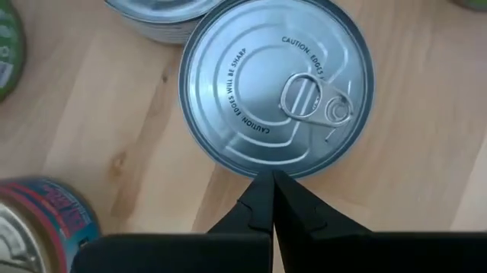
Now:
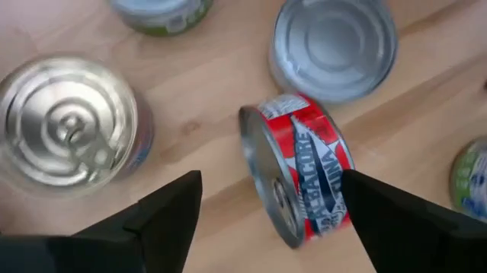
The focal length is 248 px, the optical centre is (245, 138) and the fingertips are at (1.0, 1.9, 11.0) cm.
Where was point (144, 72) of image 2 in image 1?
[22, 152]
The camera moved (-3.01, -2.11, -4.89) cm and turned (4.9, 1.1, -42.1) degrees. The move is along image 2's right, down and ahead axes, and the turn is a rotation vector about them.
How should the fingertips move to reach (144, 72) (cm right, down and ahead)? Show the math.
Same point in image 1: (22, 152)
Lens distortion: small
Corrected for the turn = (22, 152) rotated by (-4.9, -1.1, 42.1) degrees = (59, 17)
Parallax in x = 59 − 144 = -85 px
Pixels from centre = 59 − 245 = -186 px
Depth = (focal length × move right − pixels from centre × move ahead) / parallax = (248 × (-3.01) − (-186) × (-4.89)) / (-85) = (-746.48 − 909.54) / (-85) = -1656.02 / (-85) = 19.5 cm
Right of the camera ≈ -8.1 cm
Down from the camera ≈ -5.3 cm
From the fingertips = (right, down, depth) − fingertips = (-8.1, -5.3, 19.5) − (1.0, 1.9, 11.0) = (-9.1, -7.2, 8.5) cm
Between the fingers? no
